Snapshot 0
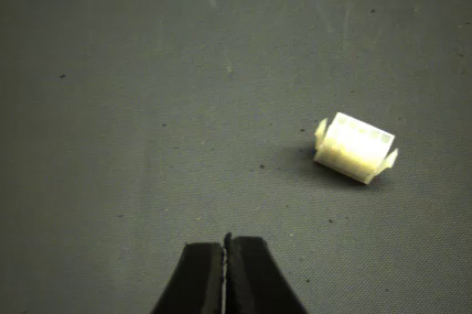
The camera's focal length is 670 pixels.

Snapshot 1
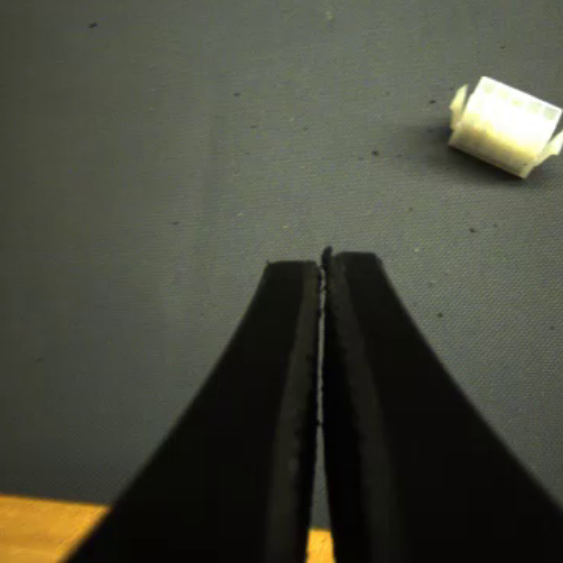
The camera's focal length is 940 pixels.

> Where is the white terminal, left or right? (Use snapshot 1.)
Right
